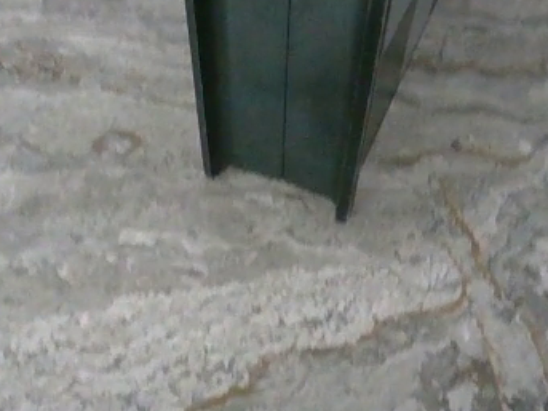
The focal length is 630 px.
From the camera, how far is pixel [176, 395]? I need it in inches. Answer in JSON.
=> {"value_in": 5.6}
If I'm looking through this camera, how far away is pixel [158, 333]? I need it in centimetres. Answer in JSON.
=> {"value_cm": 15.2}
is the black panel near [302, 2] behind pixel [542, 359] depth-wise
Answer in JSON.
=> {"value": false}
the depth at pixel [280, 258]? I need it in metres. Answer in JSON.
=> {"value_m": 0.166}
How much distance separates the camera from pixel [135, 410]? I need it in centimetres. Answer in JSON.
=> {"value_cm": 14.0}
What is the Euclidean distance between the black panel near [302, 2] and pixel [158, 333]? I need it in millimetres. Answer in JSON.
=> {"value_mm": 84}
